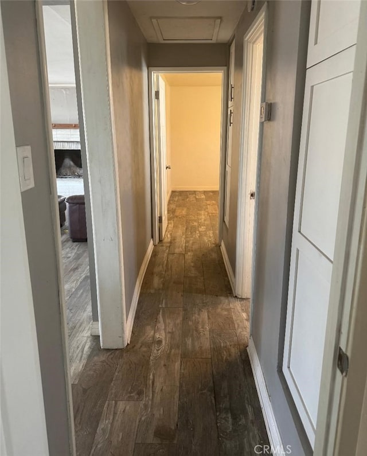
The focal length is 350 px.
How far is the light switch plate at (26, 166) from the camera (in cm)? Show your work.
Edge pixels: (22, 146), (27, 190)
Actual size ≈ 12.3 cm
Size in the image = sqrt((27 - 22)^2 + (190 - 146)^2) = 44 px
Depth = focal length * actual size / size in the image = 350 * 12.3 / 44 = 97.8 cm
